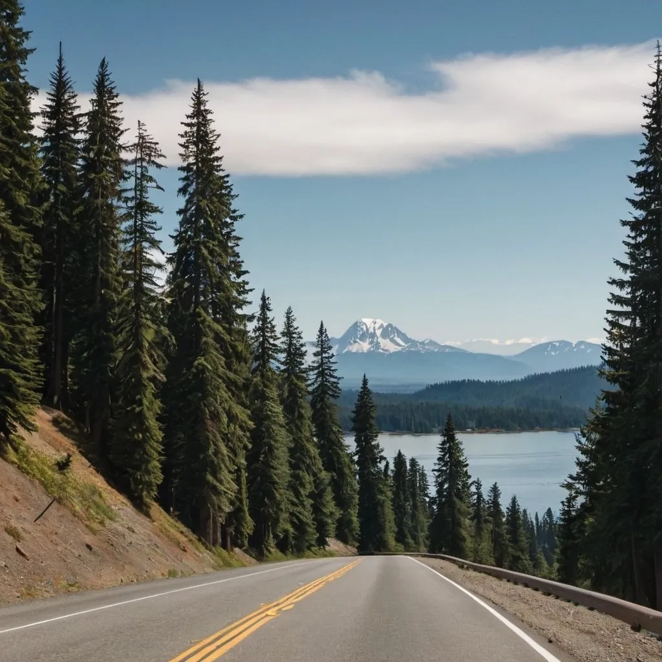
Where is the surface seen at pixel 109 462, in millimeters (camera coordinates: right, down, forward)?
(-10827, 6433, 33594)

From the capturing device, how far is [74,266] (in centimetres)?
3609

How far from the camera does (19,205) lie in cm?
2792

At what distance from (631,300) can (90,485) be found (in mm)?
23220

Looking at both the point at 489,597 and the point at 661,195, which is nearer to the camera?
the point at 489,597

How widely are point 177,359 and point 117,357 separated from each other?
379 centimetres

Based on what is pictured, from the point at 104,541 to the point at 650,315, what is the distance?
2220 centimetres

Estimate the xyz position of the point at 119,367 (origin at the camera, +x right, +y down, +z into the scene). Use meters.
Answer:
(-9.65, 1.66, 31.31)

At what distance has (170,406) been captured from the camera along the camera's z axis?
3831 cm

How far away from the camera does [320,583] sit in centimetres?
1988

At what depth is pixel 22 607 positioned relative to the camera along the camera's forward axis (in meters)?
14.2

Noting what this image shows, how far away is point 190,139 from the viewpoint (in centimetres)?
3547

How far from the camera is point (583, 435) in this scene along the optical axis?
38.0 meters

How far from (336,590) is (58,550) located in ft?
30.2

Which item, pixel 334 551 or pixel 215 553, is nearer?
pixel 215 553

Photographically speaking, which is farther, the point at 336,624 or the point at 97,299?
the point at 97,299

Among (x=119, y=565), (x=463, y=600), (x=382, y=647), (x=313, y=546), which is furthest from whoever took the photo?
(x=313, y=546)

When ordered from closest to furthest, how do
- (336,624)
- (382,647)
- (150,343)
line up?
(382,647), (336,624), (150,343)

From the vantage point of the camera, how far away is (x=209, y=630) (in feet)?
34.1

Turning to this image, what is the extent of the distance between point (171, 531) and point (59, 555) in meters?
13.0

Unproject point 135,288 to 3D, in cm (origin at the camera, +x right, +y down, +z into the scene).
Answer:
(-914, -201, 3212)

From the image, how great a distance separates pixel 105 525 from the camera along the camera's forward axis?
26.4 m

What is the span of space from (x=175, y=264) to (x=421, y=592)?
23115 mm
